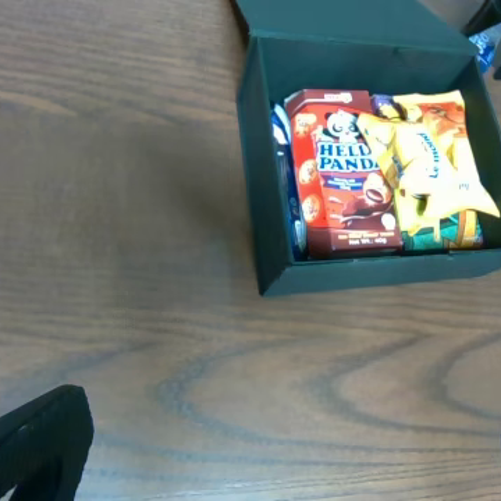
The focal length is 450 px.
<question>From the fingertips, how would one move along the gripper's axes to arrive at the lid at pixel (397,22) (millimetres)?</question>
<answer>Right 91 millimetres; up 79 millimetres; forward 378 millimetres.</answer>
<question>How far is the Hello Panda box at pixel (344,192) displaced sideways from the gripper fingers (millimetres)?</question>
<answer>Right 38 millimetres.</answer>
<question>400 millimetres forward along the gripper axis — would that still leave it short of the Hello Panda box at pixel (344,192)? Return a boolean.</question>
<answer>False</answer>
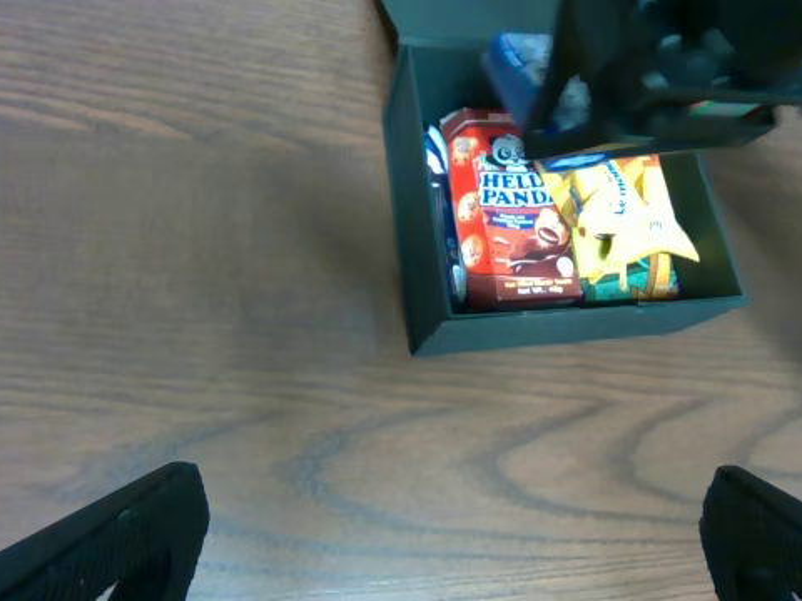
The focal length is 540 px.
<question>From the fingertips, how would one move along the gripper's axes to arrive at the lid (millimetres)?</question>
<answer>Left 11 millimetres; up 80 millimetres; forward 330 millimetres.</answer>
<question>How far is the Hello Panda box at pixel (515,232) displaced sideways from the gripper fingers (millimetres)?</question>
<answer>Right 41 millimetres.</answer>
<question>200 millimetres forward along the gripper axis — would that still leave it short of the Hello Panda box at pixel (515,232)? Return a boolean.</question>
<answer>True</answer>
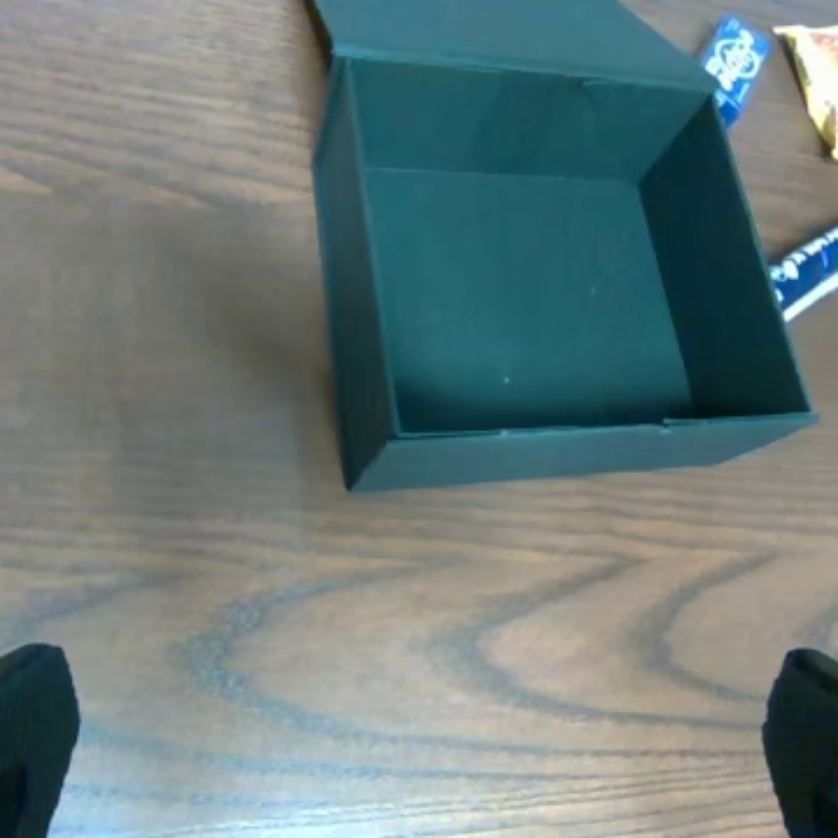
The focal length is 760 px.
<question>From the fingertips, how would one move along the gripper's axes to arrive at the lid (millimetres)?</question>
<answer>Right 79 millimetres; up 80 millimetres; forward 375 millimetres.</answer>
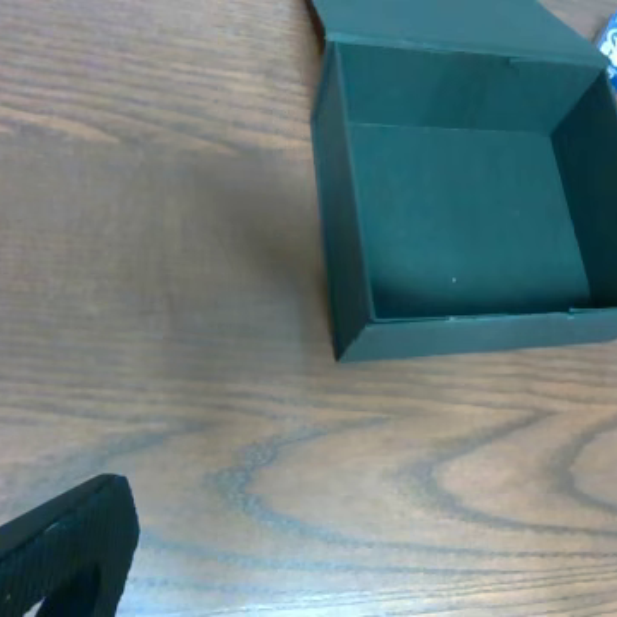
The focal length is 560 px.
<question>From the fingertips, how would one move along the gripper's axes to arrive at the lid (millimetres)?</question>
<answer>Right 67 millimetres; up 80 millimetres; forward 367 millimetres.</answer>
